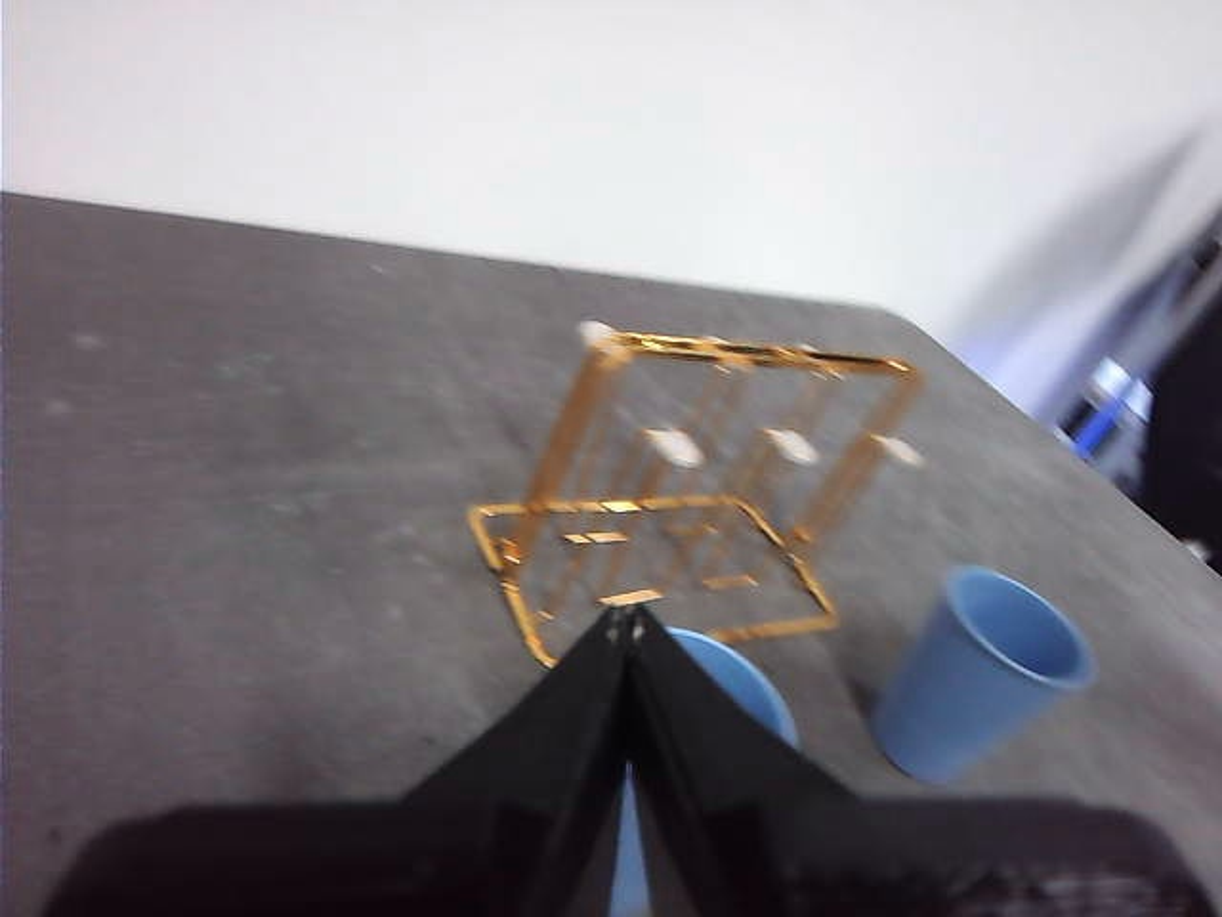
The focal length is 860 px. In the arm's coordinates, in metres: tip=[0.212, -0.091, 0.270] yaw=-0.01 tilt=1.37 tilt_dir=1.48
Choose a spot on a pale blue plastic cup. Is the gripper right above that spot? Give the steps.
Pale blue plastic cup: pixel (995, 658)
Spot straight below the gripper: below the image
Gap right in the image: about 0.252 m
Gap up in the image: about 0.216 m
Image right, in the arm's axes = (cos(yaw), sin(yaw)) = (cos(-0.01), sin(-0.01)) = (1.000, -0.010)
Image up, in the arm's axes = (-sin(yaw), cos(yaw)) = (0.010, 1.000)
Move = gap right * image right + gap up * image up = 0.252 * (1.000, -0.010) + 0.216 * (0.010, 1.000) = (0.254, 0.213) m
Goal = tip + move = (0.212, -0.091) + (0.254, 0.213) = (0.466, 0.122) m
Length of the move = sqrt(0.254^2 + 0.213^2) = 0.331 m
Lined up (within 0.02 m)? 0.331 >= 0.02, so no
